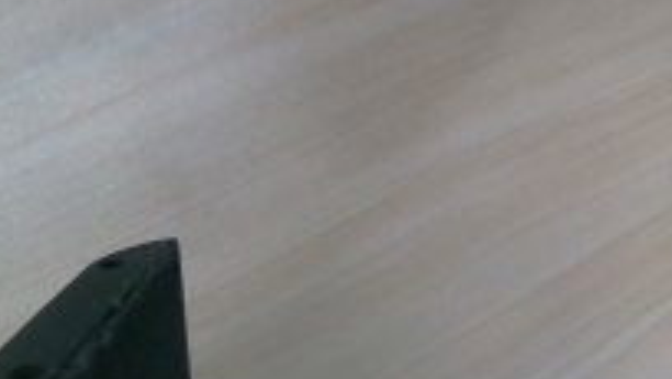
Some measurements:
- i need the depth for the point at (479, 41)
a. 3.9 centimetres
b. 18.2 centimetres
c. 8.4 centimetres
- b
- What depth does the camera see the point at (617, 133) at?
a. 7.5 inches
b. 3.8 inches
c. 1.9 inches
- a
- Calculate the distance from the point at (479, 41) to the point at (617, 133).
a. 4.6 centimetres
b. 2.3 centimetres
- a
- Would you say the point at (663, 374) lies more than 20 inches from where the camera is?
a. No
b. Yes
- a
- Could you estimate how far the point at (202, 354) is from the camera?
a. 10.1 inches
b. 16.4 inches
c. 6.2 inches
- c
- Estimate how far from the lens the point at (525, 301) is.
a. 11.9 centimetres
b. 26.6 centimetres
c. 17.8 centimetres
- c
